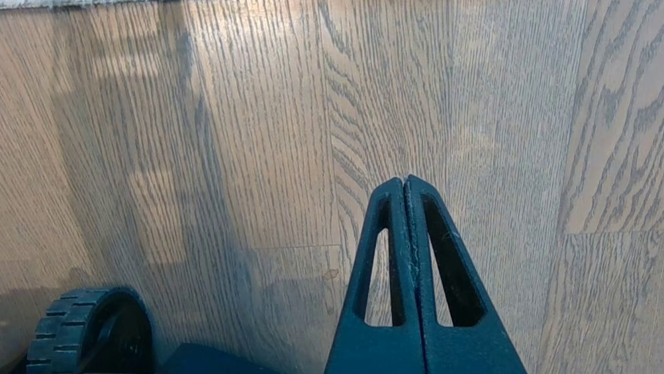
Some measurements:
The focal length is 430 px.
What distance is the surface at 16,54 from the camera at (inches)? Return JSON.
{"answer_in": 17.7}

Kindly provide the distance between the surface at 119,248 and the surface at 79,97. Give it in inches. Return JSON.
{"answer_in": 6.9}

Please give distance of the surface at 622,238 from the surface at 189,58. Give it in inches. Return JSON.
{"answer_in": 19.8}

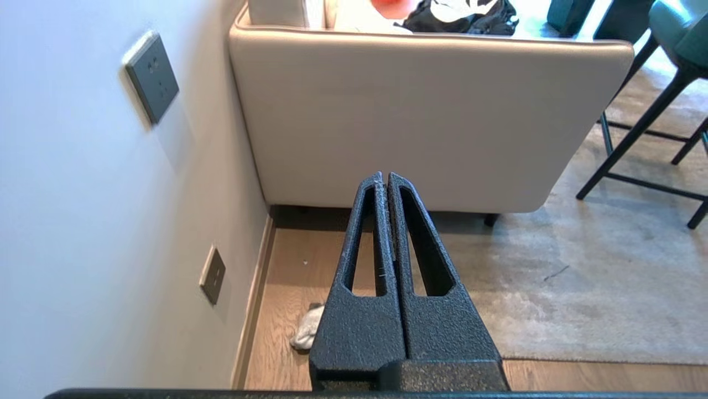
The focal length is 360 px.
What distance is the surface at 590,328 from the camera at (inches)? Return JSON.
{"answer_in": 39.9}

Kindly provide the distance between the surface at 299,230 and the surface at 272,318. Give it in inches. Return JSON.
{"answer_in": 12.2}

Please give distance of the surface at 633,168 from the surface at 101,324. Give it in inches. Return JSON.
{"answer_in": 70.3}

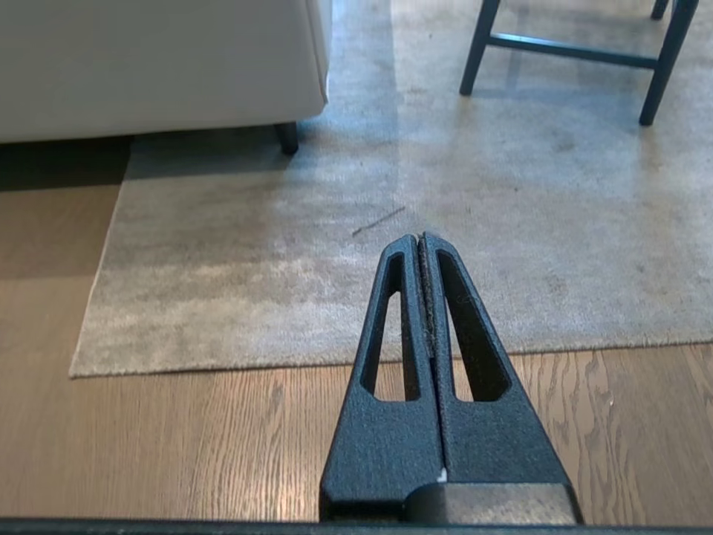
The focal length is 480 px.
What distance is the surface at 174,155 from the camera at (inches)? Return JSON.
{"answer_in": 39.1}

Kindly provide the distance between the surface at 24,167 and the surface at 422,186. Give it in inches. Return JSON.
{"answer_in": 32.6}

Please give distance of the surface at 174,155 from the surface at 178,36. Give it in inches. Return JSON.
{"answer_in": 13.7}

